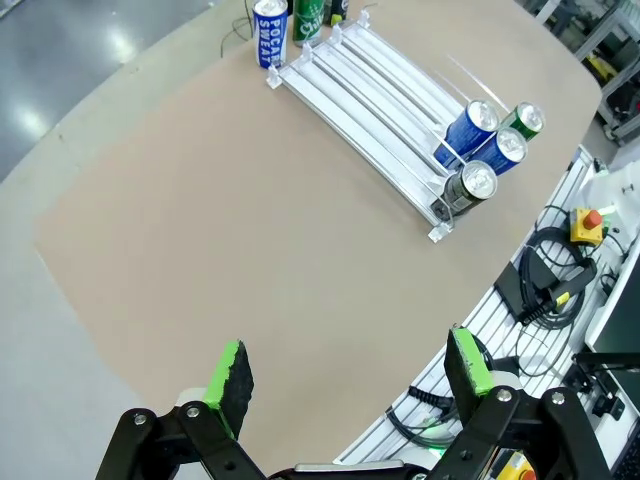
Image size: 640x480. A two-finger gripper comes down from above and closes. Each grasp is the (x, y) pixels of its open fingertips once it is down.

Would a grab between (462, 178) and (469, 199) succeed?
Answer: No

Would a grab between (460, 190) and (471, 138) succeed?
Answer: No

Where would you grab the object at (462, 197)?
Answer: [[441, 177], [494, 200]]

